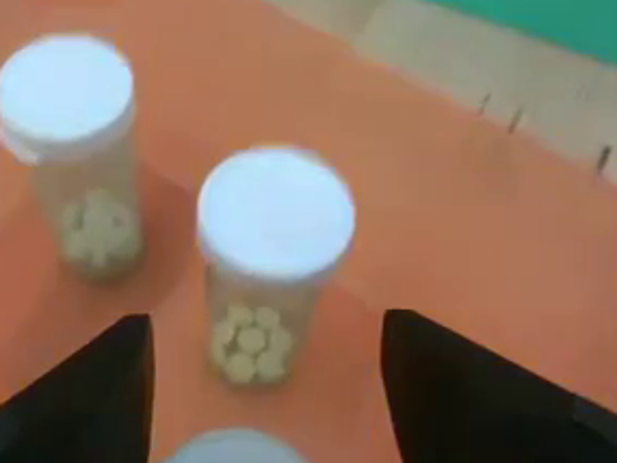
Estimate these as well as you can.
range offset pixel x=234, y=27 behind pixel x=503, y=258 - 3.0cm
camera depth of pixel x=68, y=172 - 13.2cm
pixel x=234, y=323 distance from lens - 13.5cm
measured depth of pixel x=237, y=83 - 21.4cm
